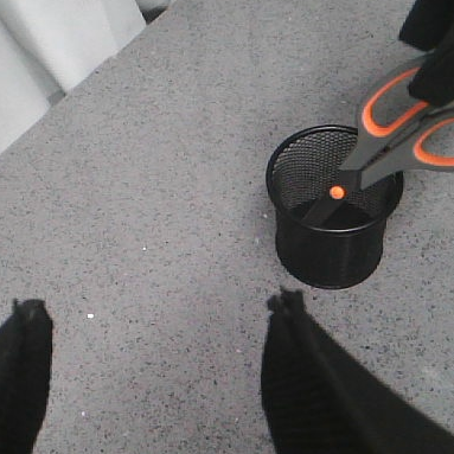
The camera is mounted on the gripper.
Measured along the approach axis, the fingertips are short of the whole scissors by 26.2 cm.
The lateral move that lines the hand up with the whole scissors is 15.3 cm right.
